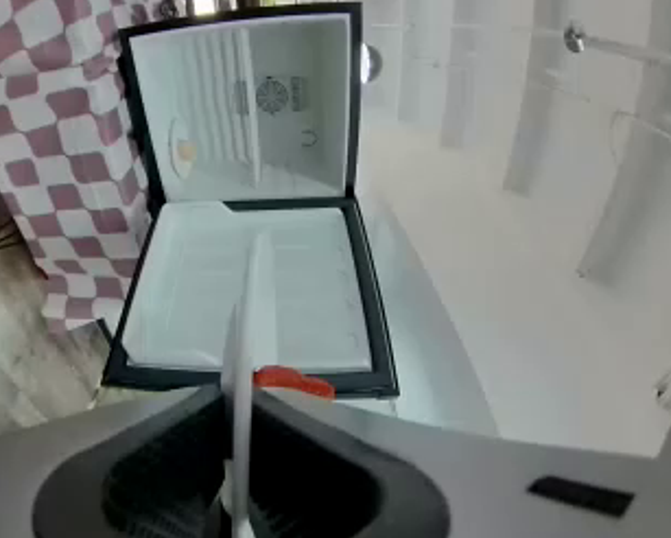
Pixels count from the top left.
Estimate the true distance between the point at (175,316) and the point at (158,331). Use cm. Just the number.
4.0
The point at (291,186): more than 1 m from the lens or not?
No.
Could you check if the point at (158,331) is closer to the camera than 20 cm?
No.
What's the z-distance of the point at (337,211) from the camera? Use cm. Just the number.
69.2
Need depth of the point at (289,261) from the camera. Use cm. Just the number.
61.2
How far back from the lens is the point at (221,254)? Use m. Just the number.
0.602
